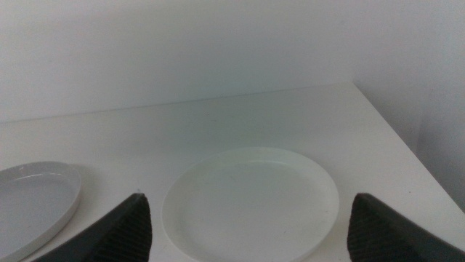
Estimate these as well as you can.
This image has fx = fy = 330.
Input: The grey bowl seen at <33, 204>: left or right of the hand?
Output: Left
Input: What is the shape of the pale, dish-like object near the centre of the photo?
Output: It appears round, with a smooth, curved rim.
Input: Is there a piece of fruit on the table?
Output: No, there is no fruit visible on the table.
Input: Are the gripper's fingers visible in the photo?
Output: Yes, near the bottom edge.
